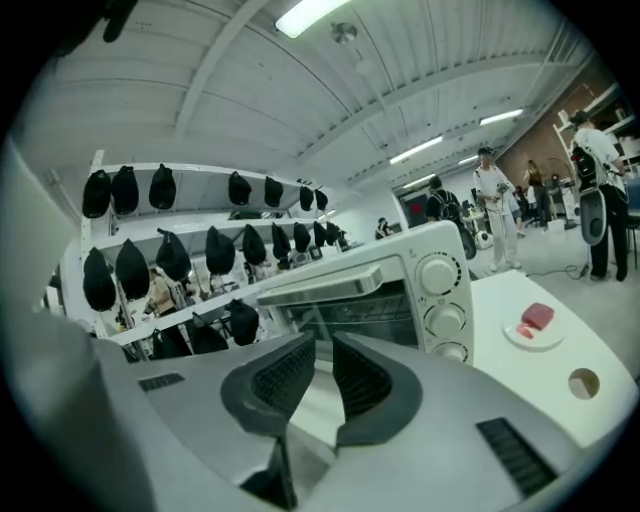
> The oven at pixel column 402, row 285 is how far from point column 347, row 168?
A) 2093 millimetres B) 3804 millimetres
B
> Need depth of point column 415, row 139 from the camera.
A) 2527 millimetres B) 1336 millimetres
A
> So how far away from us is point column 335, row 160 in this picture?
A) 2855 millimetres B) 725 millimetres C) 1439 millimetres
A
